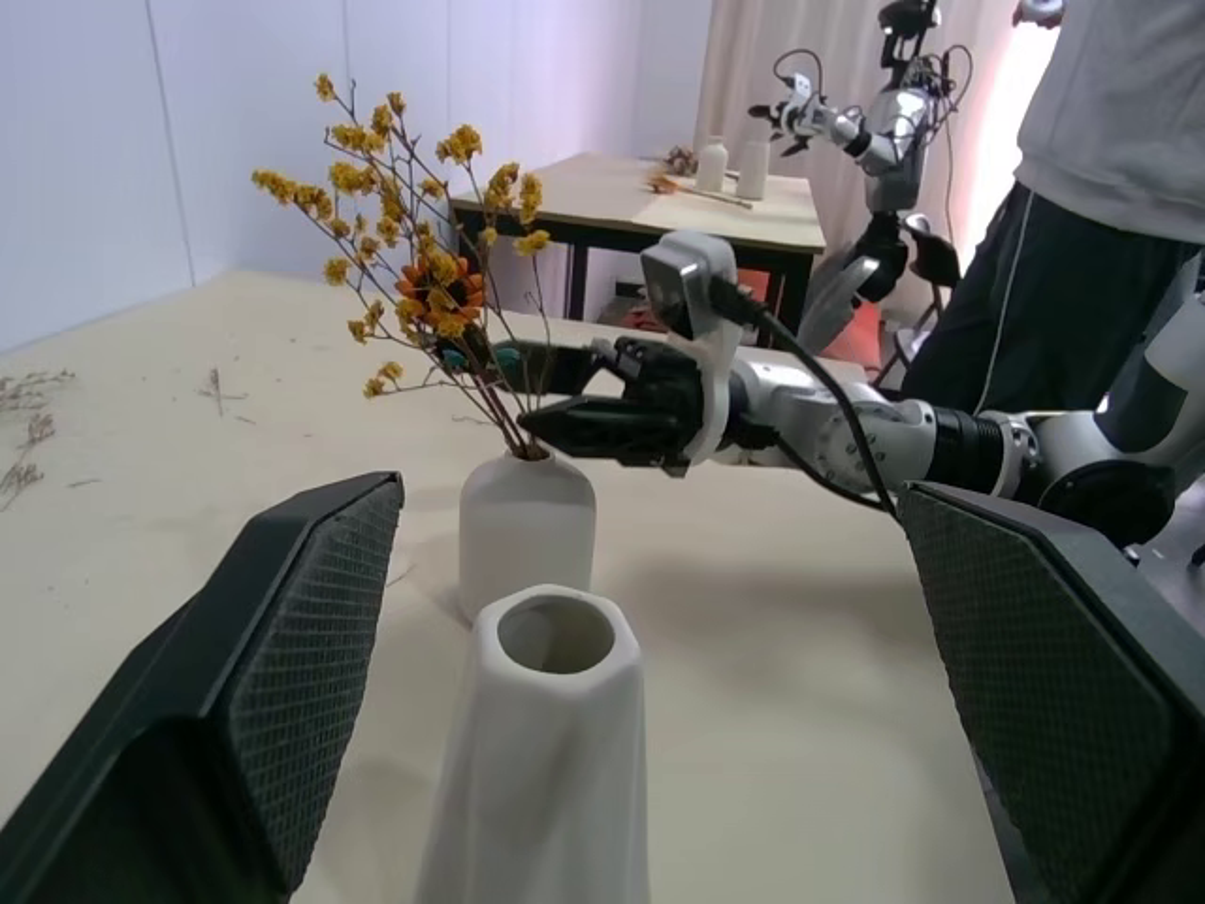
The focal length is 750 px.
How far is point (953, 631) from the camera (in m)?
0.089
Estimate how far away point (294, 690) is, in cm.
6.8
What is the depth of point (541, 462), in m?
0.381
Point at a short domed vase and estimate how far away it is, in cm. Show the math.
Pixel: (530, 530)
Endpoints: (460, 535), (594, 535)
Size in pixels = 594 - 460 = 134 px
Physical size ≈ 7.0 cm
Distance = focal length × physical size / size in pixels = 750 × 7.0 / 134 = 39.2 cm
